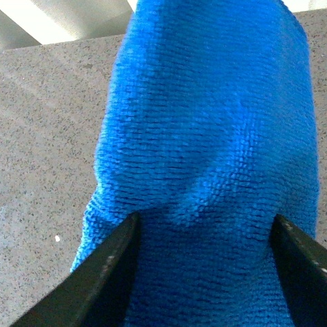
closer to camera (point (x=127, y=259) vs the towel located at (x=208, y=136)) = point (x=127, y=259)
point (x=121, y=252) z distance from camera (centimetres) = 7.6
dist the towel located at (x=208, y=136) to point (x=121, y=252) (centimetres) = 5.1
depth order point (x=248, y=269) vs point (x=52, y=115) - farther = point (x=52, y=115)
